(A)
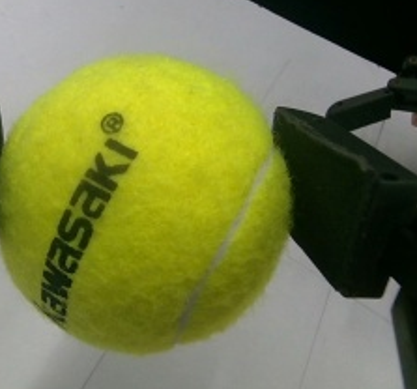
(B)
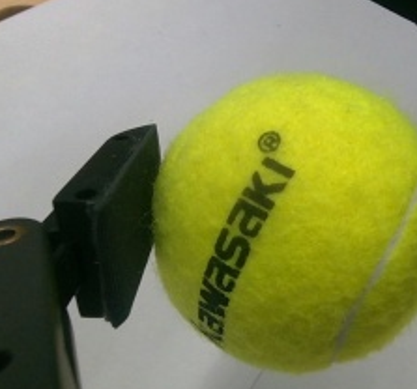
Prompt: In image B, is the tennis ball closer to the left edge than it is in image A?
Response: No

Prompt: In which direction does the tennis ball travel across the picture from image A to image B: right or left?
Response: Right

